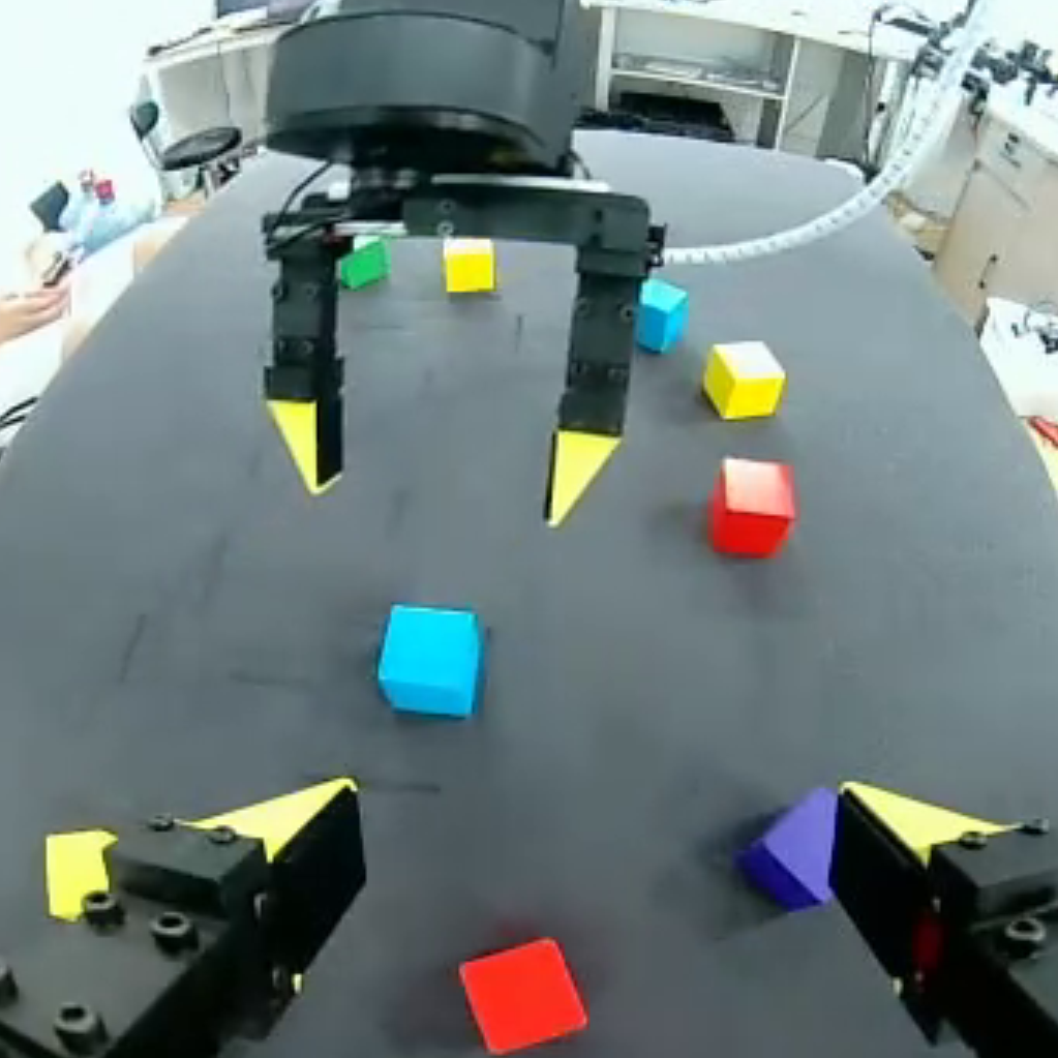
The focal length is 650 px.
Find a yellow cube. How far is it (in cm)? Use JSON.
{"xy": [739, 376], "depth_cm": 31.9}
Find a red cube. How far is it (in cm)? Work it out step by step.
Position in the image: (755, 510)
Edge pixels: (753, 463), (753, 556)
Size in pixels = 556 - 463 = 93 px
True size ≈ 4.1 cm
Distance from the camera = focal length * true size / size in pixels = 650 * 4.1 / 93 = 28.7 cm
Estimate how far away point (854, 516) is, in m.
0.310
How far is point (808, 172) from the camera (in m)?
0.594
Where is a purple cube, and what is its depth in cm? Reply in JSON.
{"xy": [789, 864], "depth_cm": 18.4}
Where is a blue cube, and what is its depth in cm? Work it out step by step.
Position in the image: (429, 665)
Edge pixels: (425, 711), (435, 609)
Size in pixels = sqrt((435 - 425)^2 + (711 - 609)^2) = 102 px
True size ≈ 3.7 cm
Distance from the camera = focal length * true size / size in pixels = 650 * 3.7 / 102 = 23.6 cm
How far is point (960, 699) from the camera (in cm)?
25.4
